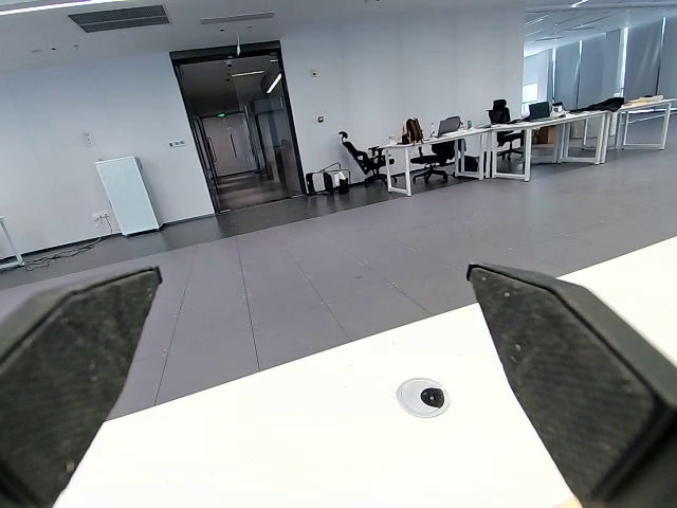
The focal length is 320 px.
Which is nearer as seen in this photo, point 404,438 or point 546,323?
point 546,323

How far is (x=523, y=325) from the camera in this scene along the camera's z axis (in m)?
0.073

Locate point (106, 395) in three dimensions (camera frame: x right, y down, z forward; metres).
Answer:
(-0.052, 0.029, 0.073)

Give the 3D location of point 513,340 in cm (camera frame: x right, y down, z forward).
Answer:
(4.3, 1.8, 7.7)

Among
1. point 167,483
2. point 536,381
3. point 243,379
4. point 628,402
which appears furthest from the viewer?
point 243,379

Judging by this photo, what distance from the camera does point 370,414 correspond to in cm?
37.9

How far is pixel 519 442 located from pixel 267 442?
266 millimetres

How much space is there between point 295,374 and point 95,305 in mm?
417

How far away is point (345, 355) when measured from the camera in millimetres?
484

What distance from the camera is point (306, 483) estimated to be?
12.34 inches

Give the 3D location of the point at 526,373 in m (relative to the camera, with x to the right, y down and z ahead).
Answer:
(0.043, 0.024, 0.073)

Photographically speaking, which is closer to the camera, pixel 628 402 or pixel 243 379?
pixel 628 402

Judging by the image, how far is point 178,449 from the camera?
1.215ft

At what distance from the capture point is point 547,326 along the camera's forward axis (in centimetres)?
6.5

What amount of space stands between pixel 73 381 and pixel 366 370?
41.5cm

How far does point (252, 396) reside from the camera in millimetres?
431

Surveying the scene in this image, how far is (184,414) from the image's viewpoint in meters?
0.419

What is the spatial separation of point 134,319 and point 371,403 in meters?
0.358

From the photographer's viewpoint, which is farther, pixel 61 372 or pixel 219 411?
pixel 219 411

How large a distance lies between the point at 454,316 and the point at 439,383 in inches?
6.41

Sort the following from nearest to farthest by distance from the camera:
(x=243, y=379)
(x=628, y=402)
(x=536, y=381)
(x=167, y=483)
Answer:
1. (x=628, y=402)
2. (x=536, y=381)
3. (x=167, y=483)
4. (x=243, y=379)

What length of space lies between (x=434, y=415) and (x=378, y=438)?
0.071 metres

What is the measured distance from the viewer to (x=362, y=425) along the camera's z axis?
1.197 feet
